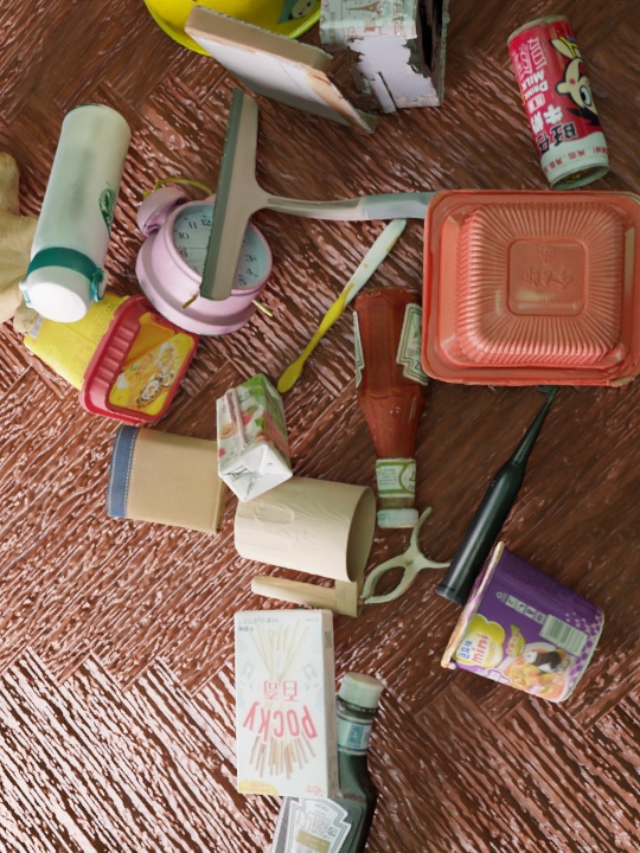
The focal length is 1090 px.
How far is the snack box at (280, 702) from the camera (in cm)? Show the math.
Edges: (281, 609), (288, 797)
Real size ~ 16.2 cm
Size in the image = sqrt((288 - 281)**2 + (797 - 609)**2) = 188 px
Depth = focal length * real size / size in the image = 1090 * 16.2 / 188 = 93.9 cm
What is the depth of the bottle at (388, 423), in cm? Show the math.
Edges: (385, 288), (402, 529)
Real size ~ 20.7 cm
Size in the image = sqrt((402 - 385)**2 + (529 - 288)**2) = 242 px
Depth = focal length * real size / size in the image = 1090 * 20.7 / 242 = 93.2 cm
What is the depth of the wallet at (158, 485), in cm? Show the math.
Edges: (109, 471), (225, 491)
Real size ~ 11.0 cm
Size in the image = sqrt((225 - 109)**2 + (491 - 471)**2) = 118 px
Depth = focal length * real size / size in the image = 1090 * 11.0 / 118 = 101.6 cm
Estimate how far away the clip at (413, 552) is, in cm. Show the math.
Edges: (432, 511), (362, 592)
Real size ~ 9.3 cm
Size in the image = sqrt((432 - 362)**2 + (592 - 511)**2) = 107 px
Depth = focal length * real size / size in the image = 1090 * 9.3 / 107 = 94.7 cm
